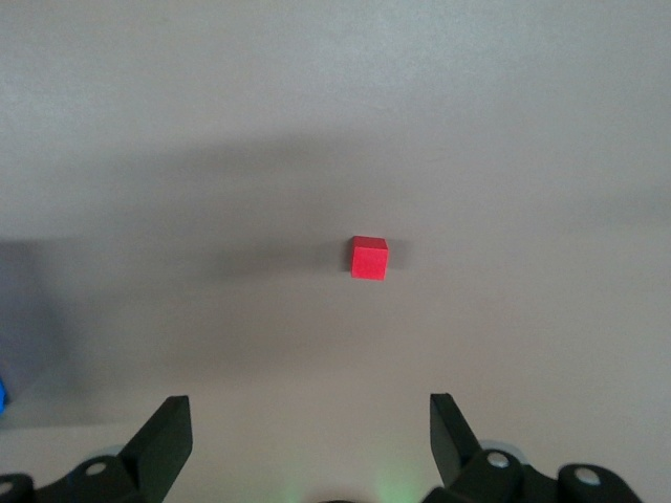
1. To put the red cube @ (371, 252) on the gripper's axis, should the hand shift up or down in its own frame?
up
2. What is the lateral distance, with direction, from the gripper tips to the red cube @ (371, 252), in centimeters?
4.8cm right
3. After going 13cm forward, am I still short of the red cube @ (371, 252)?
yep
